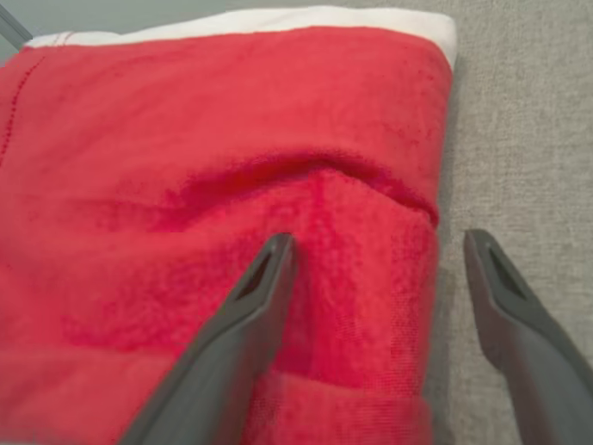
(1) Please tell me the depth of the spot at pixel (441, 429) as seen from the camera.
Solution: 9.6 cm.
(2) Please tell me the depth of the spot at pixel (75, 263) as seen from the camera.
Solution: 12.9 cm.
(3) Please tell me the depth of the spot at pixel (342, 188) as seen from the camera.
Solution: 11.2 cm.
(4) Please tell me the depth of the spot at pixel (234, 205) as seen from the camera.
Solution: 12.4 cm.
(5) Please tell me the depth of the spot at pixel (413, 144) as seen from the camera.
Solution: 11.9 cm.
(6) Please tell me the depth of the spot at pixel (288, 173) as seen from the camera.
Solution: 12.0 cm.
